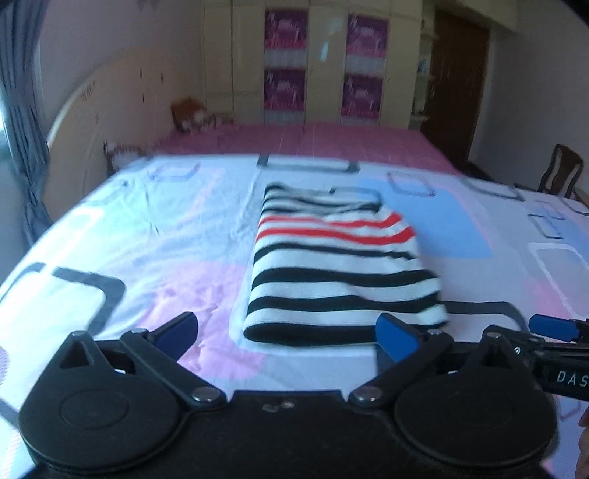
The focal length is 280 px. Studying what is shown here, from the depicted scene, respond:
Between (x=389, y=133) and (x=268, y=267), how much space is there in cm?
189.0

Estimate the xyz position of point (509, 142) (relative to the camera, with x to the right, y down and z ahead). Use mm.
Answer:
(2441, -1192, 2104)

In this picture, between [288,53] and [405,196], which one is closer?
[405,196]

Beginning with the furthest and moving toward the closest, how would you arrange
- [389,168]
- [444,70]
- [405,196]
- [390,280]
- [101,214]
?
[444,70], [389,168], [405,196], [101,214], [390,280]

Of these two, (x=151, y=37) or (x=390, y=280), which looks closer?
(x=390, y=280)

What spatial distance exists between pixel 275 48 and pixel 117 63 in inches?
60.16

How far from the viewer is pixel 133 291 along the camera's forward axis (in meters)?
0.308

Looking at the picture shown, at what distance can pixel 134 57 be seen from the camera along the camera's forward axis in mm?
1023

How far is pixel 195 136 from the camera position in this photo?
5.231ft

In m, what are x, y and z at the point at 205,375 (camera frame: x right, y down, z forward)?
(-0.080, 0.120, 0.236)

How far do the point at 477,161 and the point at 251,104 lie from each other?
285.3cm

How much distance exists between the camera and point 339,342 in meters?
0.248

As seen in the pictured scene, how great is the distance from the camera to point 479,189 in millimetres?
618

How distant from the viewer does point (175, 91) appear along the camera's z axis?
157.5 centimetres

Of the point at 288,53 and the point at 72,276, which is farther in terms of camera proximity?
the point at 288,53

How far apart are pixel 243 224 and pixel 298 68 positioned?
7.455 feet

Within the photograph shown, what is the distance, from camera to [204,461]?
0.126 feet

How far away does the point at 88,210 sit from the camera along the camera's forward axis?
44.8cm

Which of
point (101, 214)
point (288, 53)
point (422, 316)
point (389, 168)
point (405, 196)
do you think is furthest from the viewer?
point (288, 53)

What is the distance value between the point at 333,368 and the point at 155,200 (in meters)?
0.443

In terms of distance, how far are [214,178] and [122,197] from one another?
209 mm

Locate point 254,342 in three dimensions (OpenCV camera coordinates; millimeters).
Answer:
(-36, 95, 273)

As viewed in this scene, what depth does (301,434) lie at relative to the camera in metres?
0.047
